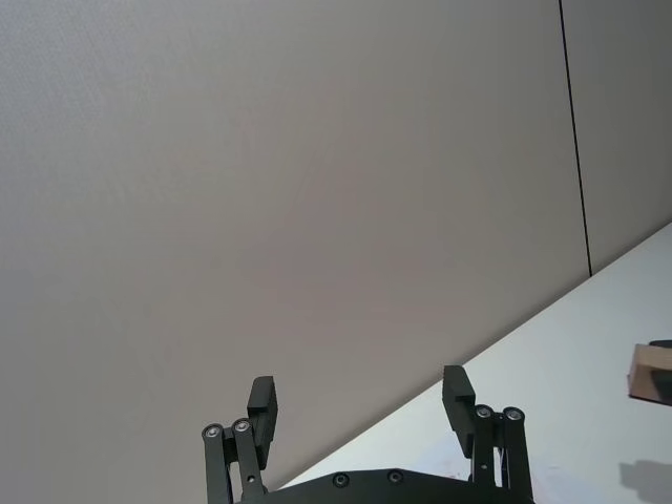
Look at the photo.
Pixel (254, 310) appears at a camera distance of 33 centimetres.
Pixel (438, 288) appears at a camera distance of 42 centimetres.
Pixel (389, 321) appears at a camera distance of 40 centimetres.
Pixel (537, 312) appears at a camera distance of 50 centimetres.
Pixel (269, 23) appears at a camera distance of 31 centimetres.
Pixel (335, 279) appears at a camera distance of 36 centimetres.
